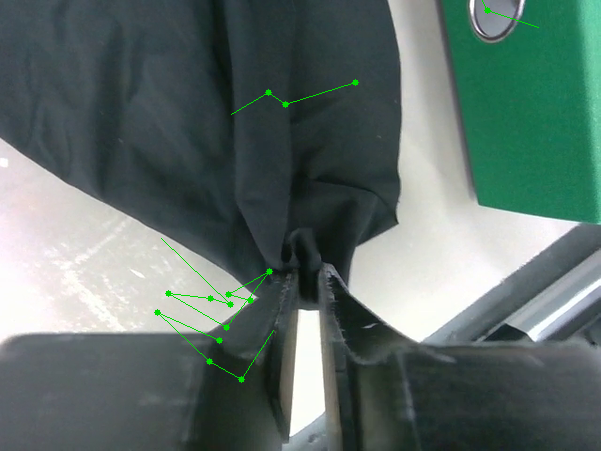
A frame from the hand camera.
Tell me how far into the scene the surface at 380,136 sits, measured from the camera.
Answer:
6.9 in
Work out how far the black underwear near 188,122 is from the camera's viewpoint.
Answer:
6.2 in
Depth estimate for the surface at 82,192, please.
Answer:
6.4 in
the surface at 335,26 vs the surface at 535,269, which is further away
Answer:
The surface at 535,269
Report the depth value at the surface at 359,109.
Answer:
6.7 in
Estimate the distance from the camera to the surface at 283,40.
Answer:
6.1 in
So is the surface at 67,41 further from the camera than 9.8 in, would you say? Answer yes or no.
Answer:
No
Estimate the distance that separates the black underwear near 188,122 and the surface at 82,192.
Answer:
2.3 in
